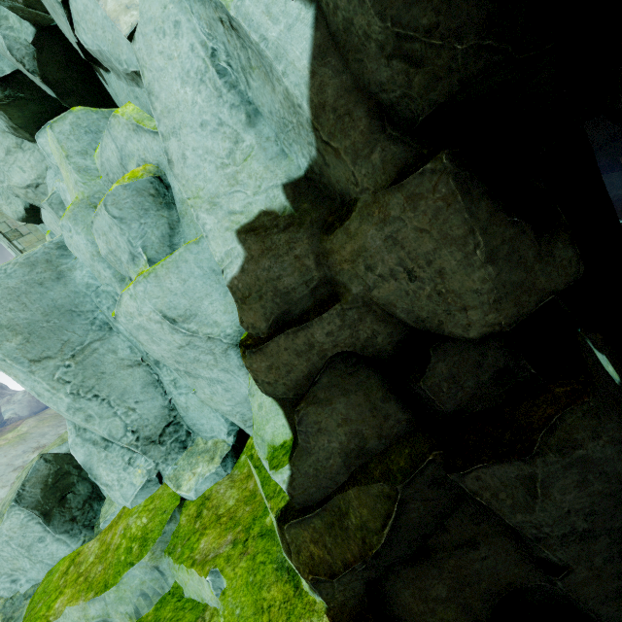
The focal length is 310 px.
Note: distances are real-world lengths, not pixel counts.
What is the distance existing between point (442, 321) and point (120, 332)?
228 inches

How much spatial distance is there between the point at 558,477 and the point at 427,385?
1.18 metres

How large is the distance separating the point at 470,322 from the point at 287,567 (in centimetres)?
357

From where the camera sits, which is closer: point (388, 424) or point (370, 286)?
point (370, 286)

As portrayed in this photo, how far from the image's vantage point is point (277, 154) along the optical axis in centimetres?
289

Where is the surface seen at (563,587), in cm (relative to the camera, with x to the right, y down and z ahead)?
(233, 256, 288)

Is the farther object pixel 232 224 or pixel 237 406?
pixel 237 406

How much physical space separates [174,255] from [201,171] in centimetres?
154

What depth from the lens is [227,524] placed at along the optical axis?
4684mm

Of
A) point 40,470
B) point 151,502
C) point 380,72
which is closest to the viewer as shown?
point 380,72

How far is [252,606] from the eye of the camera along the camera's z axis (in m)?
3.65

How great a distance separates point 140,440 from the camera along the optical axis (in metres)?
5.79

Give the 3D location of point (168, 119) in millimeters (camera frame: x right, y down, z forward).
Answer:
(-1328, -1790, 2900)

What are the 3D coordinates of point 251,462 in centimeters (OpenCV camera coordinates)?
(-85, 216, 444)

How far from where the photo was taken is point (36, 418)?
37.3 m

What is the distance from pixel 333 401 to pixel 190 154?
278 cm

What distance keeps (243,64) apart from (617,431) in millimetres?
4233

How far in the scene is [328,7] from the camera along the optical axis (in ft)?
6.48

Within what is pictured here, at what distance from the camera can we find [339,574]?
317 cm

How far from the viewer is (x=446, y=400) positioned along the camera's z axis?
9.85 feet

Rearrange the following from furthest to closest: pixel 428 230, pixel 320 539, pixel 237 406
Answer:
1. pixel 237 406
2. pixel 320 539
3. pixel 428 230

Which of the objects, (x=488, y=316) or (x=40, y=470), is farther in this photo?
(x=40, y=470)

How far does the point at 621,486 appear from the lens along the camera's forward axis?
258 cm
